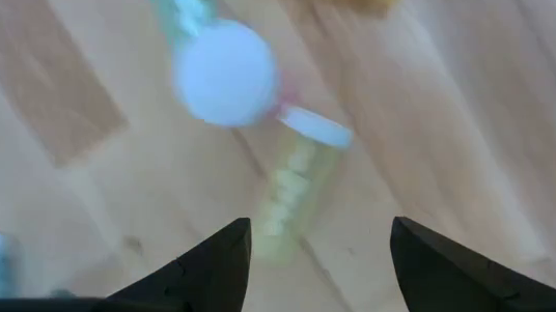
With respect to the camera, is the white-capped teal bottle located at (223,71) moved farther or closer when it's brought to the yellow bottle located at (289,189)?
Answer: farther
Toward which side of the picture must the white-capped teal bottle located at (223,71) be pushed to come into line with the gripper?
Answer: right
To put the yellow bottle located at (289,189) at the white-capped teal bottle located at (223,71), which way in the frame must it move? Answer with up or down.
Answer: up
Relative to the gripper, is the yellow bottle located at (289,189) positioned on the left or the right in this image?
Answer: left
